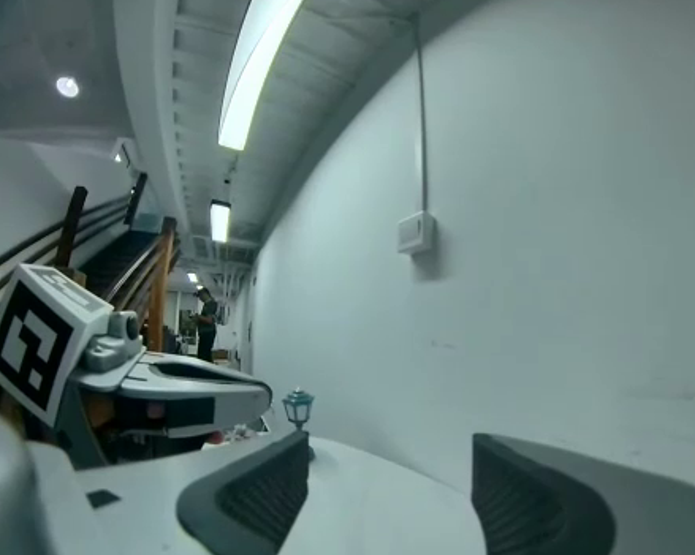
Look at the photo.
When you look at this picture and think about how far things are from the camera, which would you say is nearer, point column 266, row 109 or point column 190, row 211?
Point column 266, row 109.

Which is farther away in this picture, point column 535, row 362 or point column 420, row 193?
Point column 420, row 193.

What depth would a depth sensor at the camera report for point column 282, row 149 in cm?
205.4 centimetres.

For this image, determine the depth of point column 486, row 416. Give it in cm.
33.8 centimetres.

